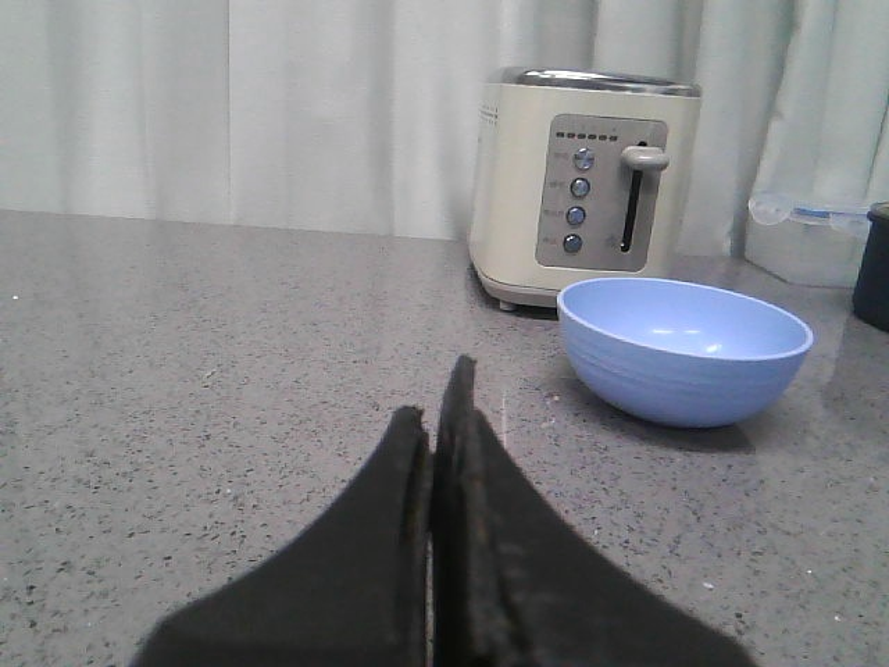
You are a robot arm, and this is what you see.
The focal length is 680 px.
* **the blue bowl seen at (677,353) left/right of gripper:** Right
* **remaining stroke from the gripper tips to the blue bowl seen at (677,353):** 195 mm
* **left or right from the jaws to the toaster seen at (578,195):** Right
* **the toaster seen at (578,195) depth from viewpoint:** 489 mm
